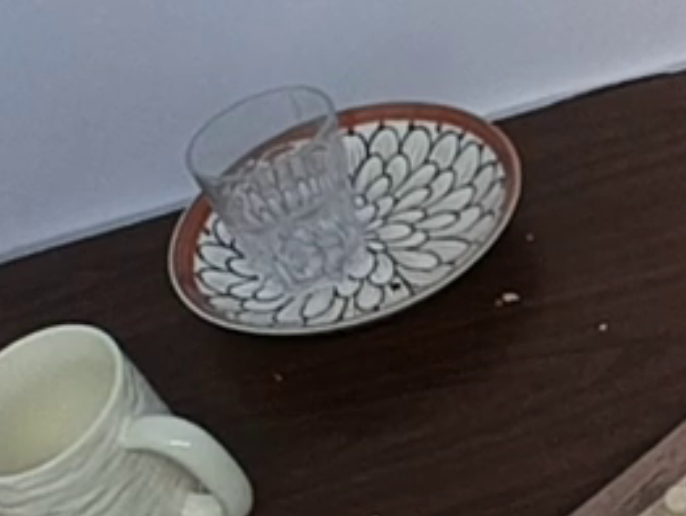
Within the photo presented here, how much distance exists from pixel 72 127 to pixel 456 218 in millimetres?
295

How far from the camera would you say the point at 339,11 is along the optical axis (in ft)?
1.876

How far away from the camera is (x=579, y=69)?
602 millimetres

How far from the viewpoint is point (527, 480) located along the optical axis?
36.1 centimetres

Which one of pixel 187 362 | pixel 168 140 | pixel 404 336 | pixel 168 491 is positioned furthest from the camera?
pixel 168 140

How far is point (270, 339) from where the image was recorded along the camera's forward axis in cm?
48.3

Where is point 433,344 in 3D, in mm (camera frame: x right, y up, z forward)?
(45, -44, 442)

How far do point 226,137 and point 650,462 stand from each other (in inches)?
11.19

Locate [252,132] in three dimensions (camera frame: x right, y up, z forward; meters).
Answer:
(-0.051, 0.069, 0.485)

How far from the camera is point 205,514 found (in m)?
0.375

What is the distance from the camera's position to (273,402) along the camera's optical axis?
1.461ft

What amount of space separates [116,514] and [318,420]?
114 millimetres

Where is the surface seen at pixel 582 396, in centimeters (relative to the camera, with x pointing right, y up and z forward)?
(10.7, -6.4, 38.6)

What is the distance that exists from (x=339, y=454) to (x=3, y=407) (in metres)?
0.156

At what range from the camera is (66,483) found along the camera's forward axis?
338 mm

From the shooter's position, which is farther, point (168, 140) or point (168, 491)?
point (168, 140)

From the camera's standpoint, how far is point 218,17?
570 millimetres

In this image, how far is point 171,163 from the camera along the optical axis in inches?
24.95

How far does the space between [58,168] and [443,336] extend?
34.0cm

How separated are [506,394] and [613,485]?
9.1cm

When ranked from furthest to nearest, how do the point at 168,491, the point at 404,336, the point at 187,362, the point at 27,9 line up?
the point at 27,9
the point at 187,362
the point at 404,336
the point at 168,491

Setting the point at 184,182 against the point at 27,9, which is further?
the point at 184,182

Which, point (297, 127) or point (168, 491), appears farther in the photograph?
point (297, 127)
